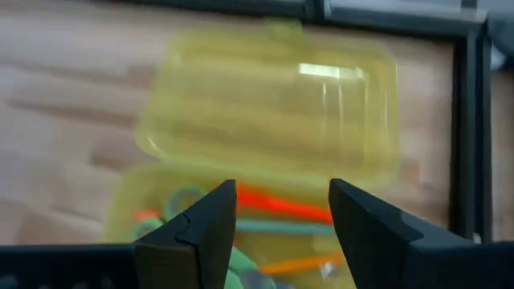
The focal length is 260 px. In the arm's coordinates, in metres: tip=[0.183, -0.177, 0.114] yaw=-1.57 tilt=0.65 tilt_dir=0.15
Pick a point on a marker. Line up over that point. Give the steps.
Marker: pixel (281, 204)
Where the gripper would land: (290, 205)
Error right in the image ≈ -0.008 m
Error up in the image ≈ 0.001 m
Image right, in the arm's axes = (cos(yaw), sin(yaw)) = (cos(-1.57), sin(-1.57)) = (0.001, -1.000)
Image up, in the arm's axes = (-sin(yaw), cos(yaw)) = (1.000, 0.001)
Move = error right × image right + error up × image up = -0.008 × (0.001, -1.000) + 0.001 × (1.000, 0.001) = (0.001, 0.008) m
New position = tip + move = (0.183, -0.177) + (0.001, 0.008) = (0.184, -0.169) m
Length of the move = √(0.001² + 0.008²) = 0.008 m
Already lined up (within 0.02 m)? 0.008 < 0.02, so yes
